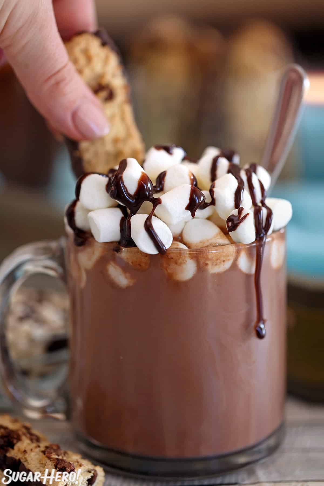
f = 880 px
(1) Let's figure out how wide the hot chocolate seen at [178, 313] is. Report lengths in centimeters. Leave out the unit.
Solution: 8.0
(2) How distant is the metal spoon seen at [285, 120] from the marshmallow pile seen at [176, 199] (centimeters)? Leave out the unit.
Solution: 9.8
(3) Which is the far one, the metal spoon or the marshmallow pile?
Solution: metal spoon
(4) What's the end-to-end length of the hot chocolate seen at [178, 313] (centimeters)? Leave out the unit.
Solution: 12.4
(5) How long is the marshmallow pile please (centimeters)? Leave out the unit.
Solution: 8.0
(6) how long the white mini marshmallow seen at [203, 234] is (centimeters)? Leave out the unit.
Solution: 1.7
